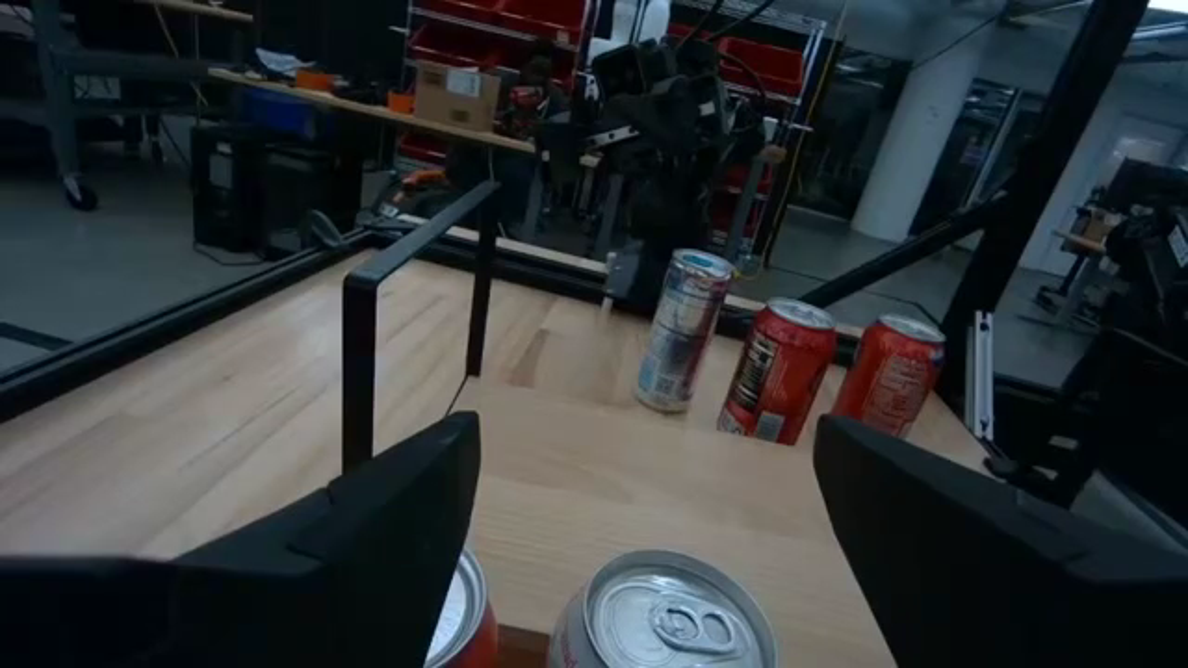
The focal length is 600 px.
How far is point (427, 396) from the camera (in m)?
0.47
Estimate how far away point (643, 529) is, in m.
0.32
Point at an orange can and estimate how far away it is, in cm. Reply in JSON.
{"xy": [476, 628], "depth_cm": 15.2}
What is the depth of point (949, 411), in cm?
68.5
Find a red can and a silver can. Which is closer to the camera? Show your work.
Red can: pixel (789, 349), depth ≈ 44.9 cm
Silver can: pixel (661, 613), depth ≈ 16.9 cm
Depths: 16.9 < 44.9
Answer: silver can
